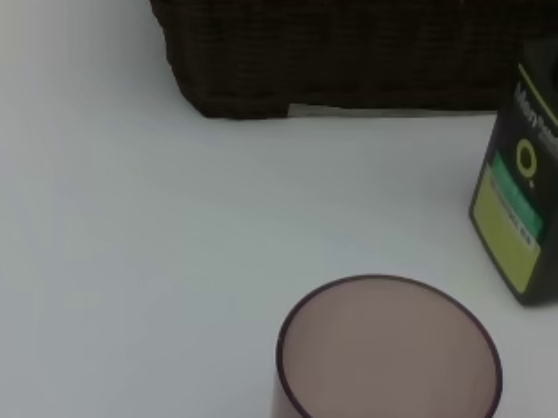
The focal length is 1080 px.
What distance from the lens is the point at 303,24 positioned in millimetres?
485

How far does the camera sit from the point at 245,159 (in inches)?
20.50

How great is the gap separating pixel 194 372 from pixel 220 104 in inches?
5.95

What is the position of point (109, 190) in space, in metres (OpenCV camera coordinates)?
(-0.078, -0.009, 0.499)

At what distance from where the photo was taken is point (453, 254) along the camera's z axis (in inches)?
19.30

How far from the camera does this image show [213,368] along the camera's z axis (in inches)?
17.06

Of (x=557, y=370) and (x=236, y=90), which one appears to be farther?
(x=236, y=90)

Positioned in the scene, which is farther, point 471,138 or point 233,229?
point 471,138

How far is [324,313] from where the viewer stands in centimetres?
35.7

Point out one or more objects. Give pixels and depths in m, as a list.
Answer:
- dark basket (217, 33): 0.483 m

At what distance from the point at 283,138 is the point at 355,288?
18.9cm

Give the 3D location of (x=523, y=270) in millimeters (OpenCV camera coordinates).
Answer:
(101, 26, 461)

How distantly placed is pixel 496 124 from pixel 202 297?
0.143 m

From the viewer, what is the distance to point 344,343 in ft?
1.220

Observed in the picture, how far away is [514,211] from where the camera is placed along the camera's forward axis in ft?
1.513

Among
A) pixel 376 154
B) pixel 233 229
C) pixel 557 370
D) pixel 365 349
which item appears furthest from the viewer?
pixel 376 154

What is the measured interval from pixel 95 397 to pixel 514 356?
0.172m

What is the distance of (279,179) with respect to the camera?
1.686ft
